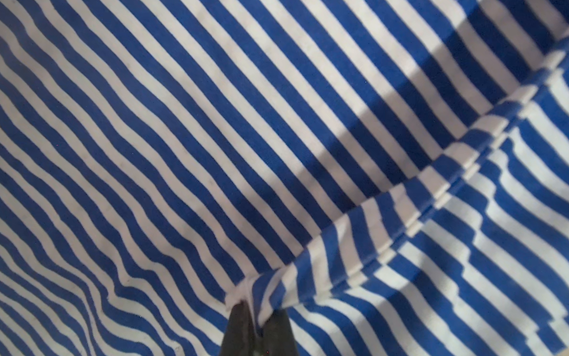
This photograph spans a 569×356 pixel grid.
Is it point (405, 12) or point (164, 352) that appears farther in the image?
point (164, 352)

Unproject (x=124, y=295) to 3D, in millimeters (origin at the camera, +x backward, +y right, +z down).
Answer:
(-130, -66, 45)

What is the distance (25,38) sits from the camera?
3.95 inches

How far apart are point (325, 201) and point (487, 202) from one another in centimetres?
5.0

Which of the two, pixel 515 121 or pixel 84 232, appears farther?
pixel 84 232

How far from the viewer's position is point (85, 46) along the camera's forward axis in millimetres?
101

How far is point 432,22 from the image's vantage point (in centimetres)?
9.9

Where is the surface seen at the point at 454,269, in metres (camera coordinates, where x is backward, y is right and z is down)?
(-0.115, 0.055, 0.027)

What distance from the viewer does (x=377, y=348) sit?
0.13 metres

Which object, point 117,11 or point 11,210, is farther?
point 11,210

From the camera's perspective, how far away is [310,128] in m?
0.11

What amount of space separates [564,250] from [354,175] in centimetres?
6.7

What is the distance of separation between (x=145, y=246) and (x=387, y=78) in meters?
0.11

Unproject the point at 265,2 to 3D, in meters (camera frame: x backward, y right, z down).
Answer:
(-0.097, -0.006, -0.053)

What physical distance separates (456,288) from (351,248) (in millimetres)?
38

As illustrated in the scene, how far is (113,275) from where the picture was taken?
0.420 feet

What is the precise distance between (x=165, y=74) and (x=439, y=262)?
0.11 metres

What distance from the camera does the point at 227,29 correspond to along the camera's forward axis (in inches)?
3.93

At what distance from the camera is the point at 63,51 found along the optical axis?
10.2 centimetres

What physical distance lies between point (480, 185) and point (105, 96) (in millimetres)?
128

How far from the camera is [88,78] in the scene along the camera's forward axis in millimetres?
105
